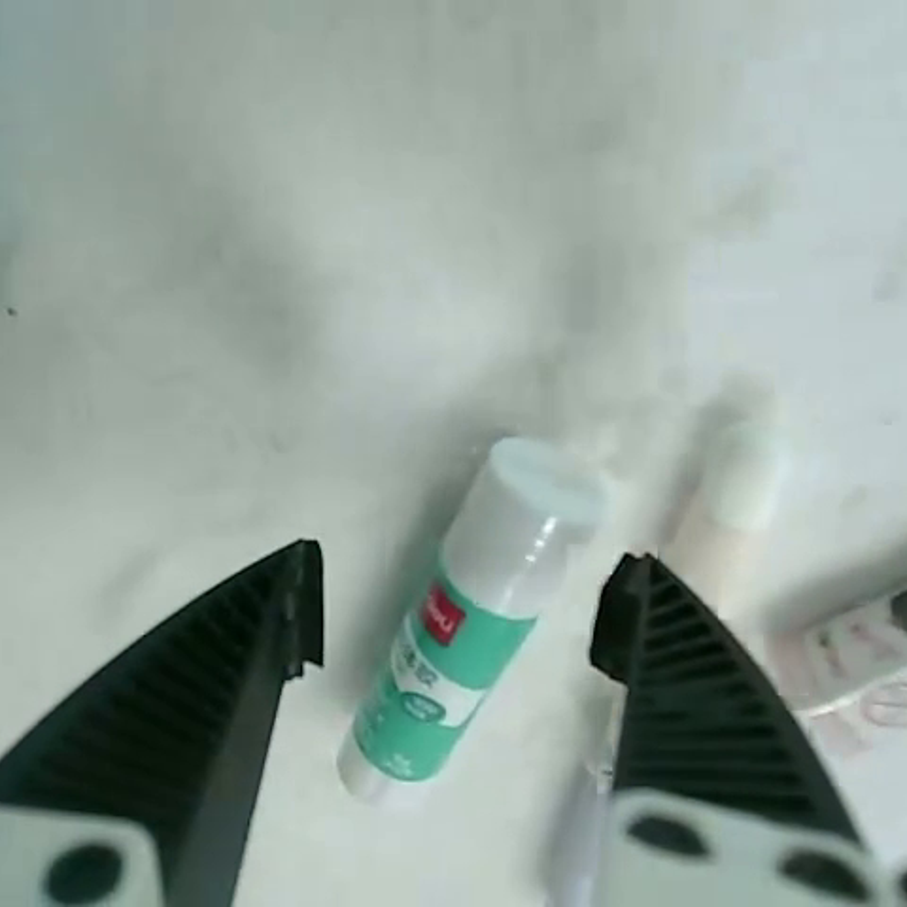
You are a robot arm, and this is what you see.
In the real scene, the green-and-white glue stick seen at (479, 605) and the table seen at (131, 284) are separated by 8.0cm, point to point.
